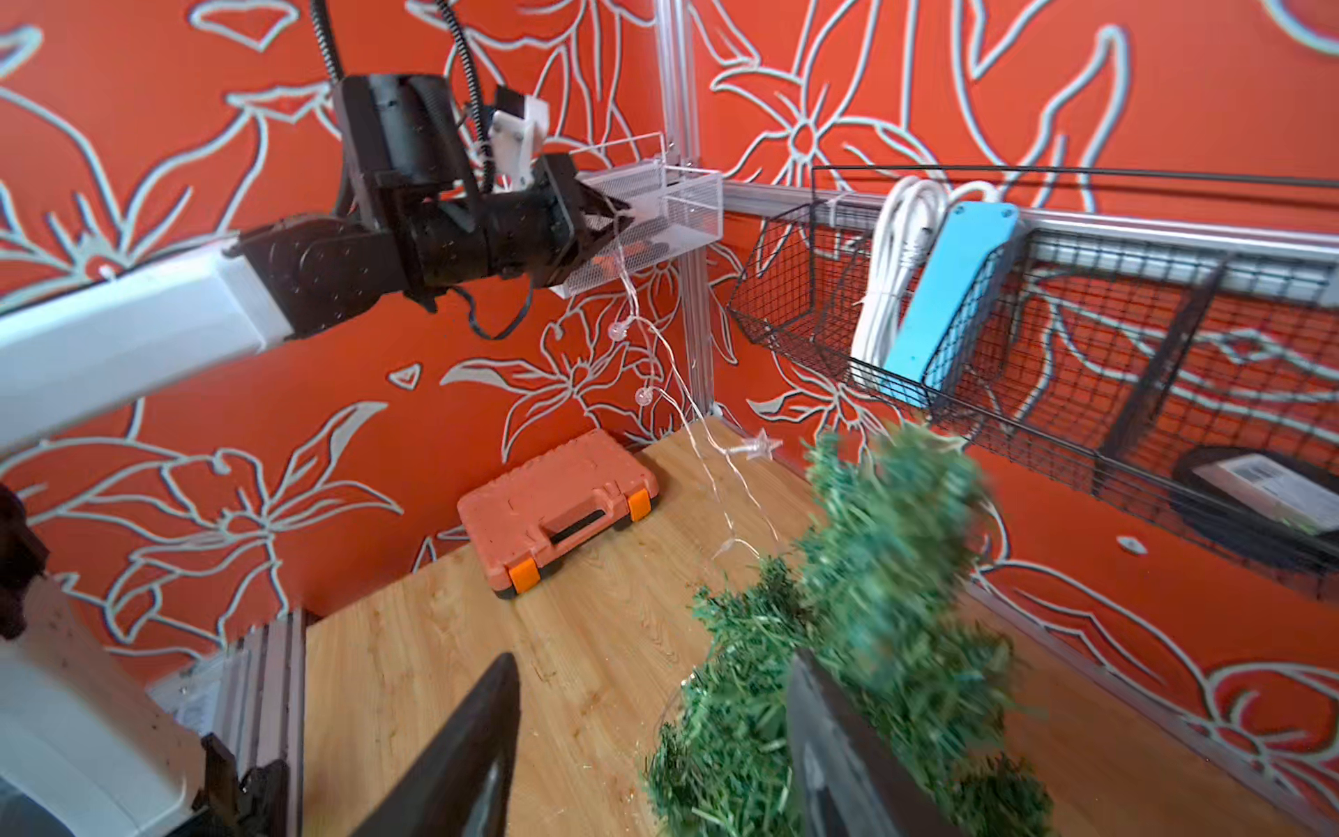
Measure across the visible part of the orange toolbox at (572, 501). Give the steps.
Real span ≈ 26.5 cm
Edge pixels: (476, 553), (642, 464)
Span in pixels = √((642 - 476)² + (553 - 464)²) = 188 px
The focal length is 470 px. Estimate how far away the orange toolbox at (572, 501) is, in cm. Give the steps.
Depth = focal length × real span / span in pixels = 470 × 26.5 / 188 = 66.2 cm
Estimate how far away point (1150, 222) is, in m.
0.336
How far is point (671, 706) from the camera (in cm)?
50.3
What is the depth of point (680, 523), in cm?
71.2
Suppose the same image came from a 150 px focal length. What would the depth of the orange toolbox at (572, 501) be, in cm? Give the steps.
Depth = focal length × real span / span in pixels = 150 × 26.5 / 188 = 21.1 cm
